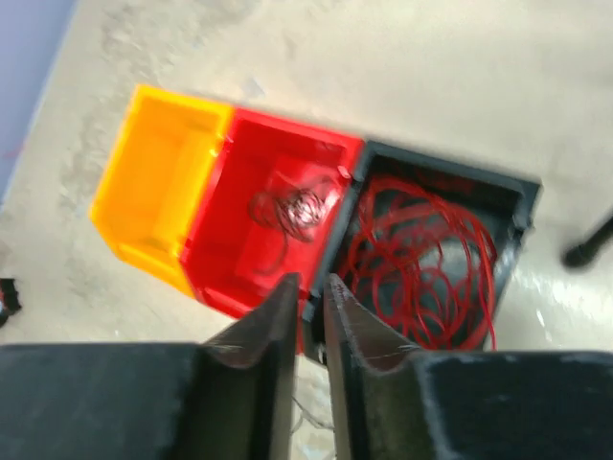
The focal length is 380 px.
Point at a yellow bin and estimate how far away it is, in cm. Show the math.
Position in the image: (173, 133)
Edges: (137, 267), (176, 94)
Apparent span = √((176 - 137)² + (267 - 94)²) = 177 px
Actual span ≈ 17.8 cm
Distance from the camera = focal length · actual span / apparent span = 380 · 17.8 / 177 = 38.2 cm
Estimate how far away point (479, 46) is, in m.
0.33
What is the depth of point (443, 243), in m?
0.32
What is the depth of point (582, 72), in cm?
30.0
